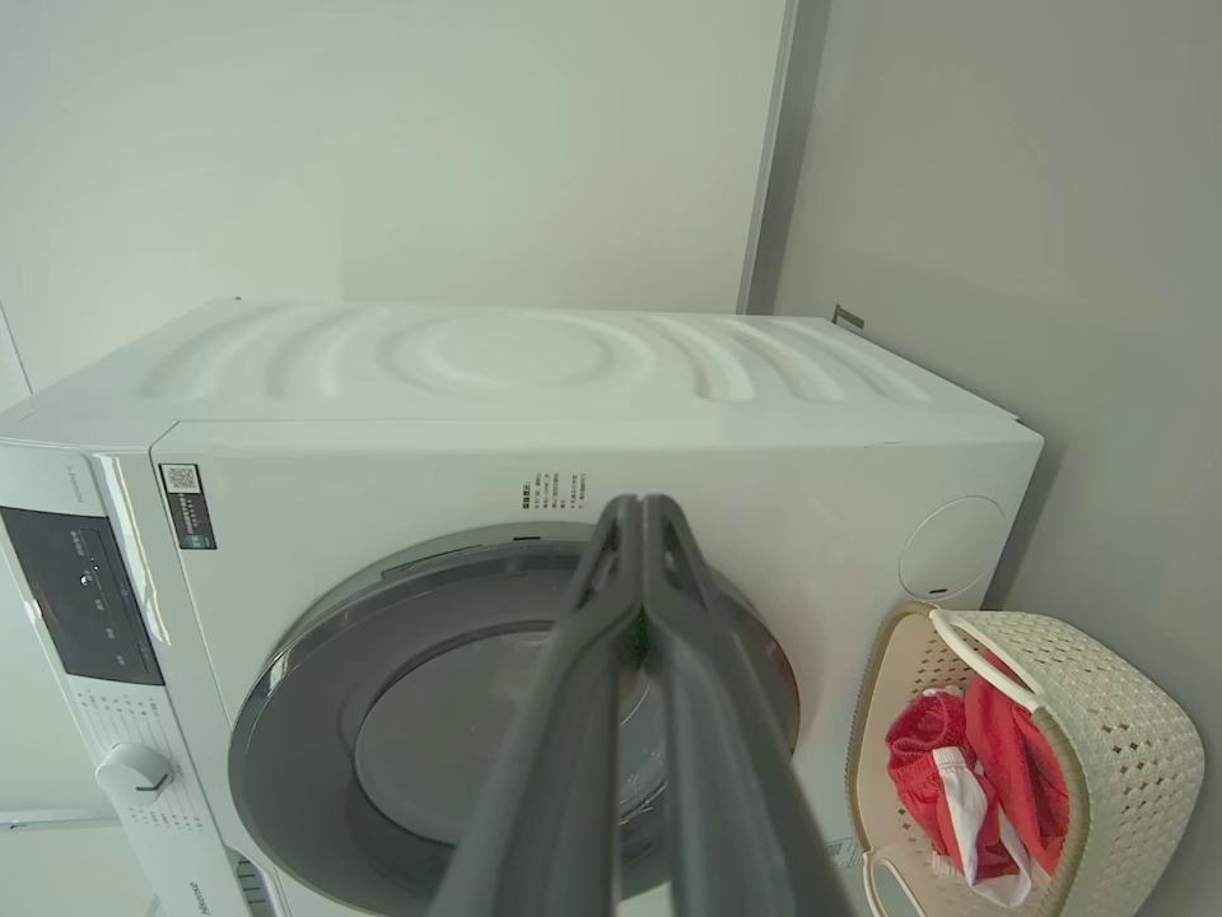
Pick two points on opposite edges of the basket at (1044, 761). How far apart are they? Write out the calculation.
Physical size ≈ 22.7 cm
Opposite edges: (849, 761), (1203, 761)
Size in the image = 1203 − 849 = 354 px
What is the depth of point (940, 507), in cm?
43.4
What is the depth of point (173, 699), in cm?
40.6
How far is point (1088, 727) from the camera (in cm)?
33.1
